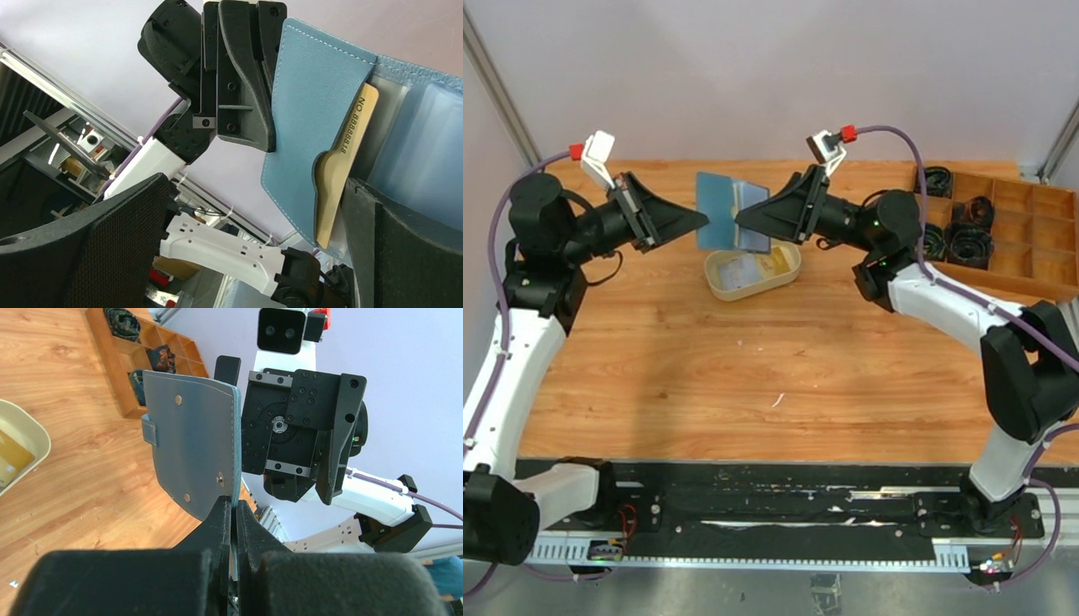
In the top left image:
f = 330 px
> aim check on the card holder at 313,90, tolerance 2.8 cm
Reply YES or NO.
NO
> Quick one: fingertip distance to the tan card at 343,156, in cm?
4 cm
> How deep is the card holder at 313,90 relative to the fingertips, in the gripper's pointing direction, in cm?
3 cm
